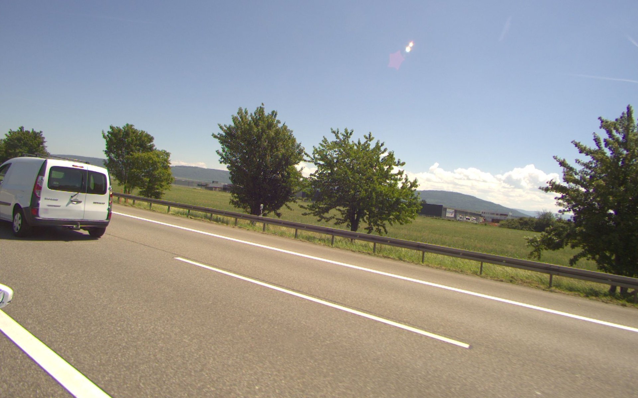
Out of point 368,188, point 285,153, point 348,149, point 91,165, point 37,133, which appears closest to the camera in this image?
point 91,165

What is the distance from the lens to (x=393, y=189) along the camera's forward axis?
1810cm

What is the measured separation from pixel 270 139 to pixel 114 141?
19.9 meters

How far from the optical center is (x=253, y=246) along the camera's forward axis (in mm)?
10903

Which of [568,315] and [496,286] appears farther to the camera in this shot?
[496,286]

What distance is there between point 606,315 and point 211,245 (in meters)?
10.2

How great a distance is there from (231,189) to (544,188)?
706 inches

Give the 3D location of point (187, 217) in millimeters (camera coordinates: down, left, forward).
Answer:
(535, 7584, 18743)

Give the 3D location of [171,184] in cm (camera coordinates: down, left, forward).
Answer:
(-230, 1535, 3384)

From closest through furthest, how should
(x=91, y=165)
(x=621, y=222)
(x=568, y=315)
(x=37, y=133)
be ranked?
(x=568, y=315) < (x=91, y=165) < (x=621, y=222) < (x=37, y=133)

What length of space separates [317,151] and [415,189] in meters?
6.07

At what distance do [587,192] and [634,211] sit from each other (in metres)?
1.49

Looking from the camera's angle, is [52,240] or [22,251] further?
[52,240]

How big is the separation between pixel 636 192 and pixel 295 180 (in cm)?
1551

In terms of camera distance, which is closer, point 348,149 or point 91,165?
point 91,165

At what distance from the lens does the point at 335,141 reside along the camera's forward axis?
19.7 meters

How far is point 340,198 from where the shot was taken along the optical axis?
1979cm

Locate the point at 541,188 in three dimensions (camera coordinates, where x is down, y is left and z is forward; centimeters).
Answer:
(-81, -946, 1402)

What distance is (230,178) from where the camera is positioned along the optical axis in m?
22.8

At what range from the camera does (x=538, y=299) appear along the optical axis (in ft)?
26.7

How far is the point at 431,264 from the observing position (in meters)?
13.0

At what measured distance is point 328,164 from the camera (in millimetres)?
19206

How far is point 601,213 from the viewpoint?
11936mm
